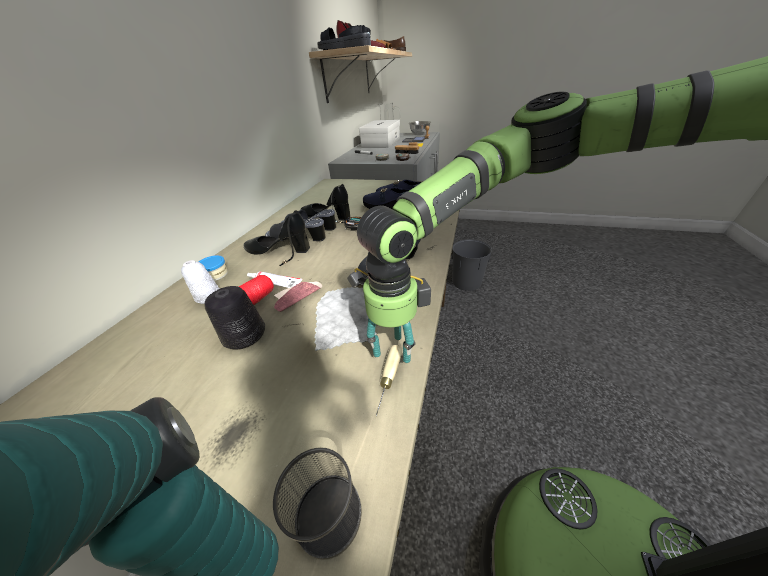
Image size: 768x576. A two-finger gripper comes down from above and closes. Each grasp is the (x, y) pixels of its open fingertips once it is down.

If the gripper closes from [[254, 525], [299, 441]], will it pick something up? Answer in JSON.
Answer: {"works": false, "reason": "slips"}

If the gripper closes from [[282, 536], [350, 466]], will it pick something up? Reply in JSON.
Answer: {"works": true}

